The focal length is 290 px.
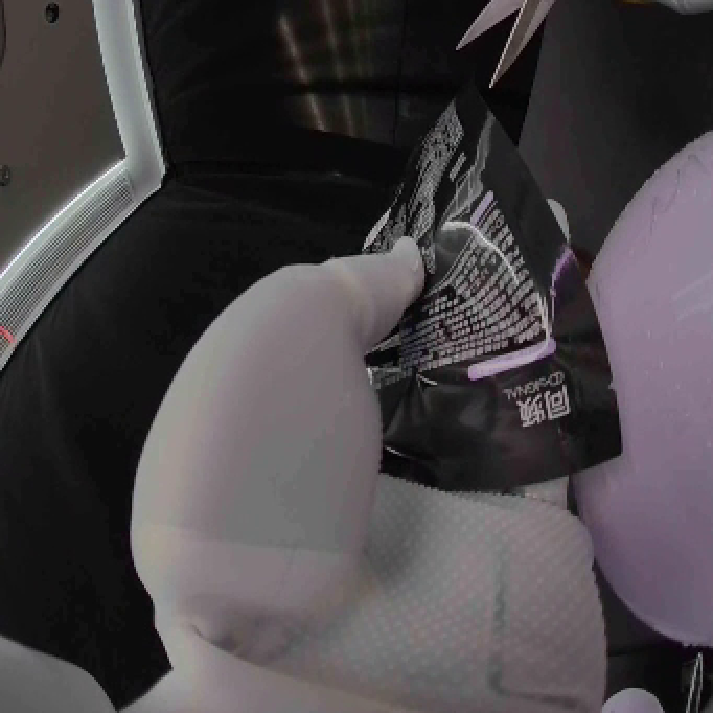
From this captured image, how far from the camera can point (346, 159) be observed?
1.154 meters

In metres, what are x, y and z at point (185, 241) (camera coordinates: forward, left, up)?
(0.997, 0.711, 0.367)

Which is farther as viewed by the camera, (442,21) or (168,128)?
(168,128)

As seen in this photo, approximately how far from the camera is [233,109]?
102.2 centimetres

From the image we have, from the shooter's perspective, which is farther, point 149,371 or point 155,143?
point 155,143

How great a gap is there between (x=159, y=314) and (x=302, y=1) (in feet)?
3.540

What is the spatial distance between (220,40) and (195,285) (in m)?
0.872

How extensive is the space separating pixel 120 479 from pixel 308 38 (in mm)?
1337

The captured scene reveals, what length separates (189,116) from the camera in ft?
3.407

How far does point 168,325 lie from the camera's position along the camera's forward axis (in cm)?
77.3

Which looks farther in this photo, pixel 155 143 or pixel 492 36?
pixel 155 143

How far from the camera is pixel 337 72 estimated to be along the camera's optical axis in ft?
2.957

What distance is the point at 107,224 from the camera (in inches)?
38.45

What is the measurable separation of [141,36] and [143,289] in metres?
0.982

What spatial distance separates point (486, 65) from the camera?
732mm

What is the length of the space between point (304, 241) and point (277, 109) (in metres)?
0.540

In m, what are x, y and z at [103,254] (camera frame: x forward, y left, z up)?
(0.937, 1.150, 0.338)

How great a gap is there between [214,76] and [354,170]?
2.478ft

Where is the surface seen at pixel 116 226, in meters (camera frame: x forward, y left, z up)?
(1.026, 1.188, 0.478)

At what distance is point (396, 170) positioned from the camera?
1.137m

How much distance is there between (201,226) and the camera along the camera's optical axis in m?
1.052
